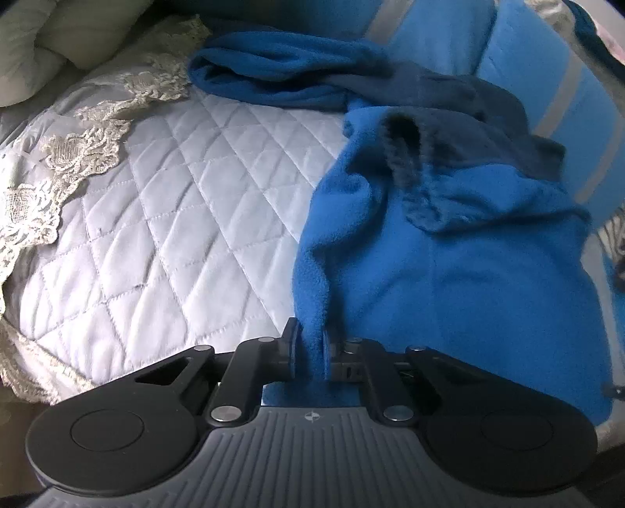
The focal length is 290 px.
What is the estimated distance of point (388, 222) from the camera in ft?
0.661

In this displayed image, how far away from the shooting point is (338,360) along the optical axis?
96 mm

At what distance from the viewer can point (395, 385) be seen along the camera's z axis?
0.227ft

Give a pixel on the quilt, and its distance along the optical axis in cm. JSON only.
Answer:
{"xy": [164, 219], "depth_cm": 18.0}

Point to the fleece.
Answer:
[461, 274]

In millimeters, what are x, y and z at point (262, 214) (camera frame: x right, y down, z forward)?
(-33, -34, 204)

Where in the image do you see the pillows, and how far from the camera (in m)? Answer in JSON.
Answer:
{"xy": [520, 67], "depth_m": 0.344}

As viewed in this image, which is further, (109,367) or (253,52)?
(253,52)

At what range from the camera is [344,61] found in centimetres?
25.1

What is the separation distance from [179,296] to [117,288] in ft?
0.134

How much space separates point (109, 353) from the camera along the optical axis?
0.135 metres

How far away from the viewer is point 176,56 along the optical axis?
27.2 cm

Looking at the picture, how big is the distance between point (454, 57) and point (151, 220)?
19.38 inches

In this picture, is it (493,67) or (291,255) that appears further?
(493,67)

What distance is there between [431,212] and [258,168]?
0.454 ft

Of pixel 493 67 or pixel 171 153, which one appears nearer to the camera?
pixel 171 153

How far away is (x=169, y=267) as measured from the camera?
167mm

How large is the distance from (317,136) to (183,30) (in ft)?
0.912

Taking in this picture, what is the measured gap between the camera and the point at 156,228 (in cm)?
17.5

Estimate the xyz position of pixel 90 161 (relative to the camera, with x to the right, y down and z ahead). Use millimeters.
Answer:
(-175, -81, 176)
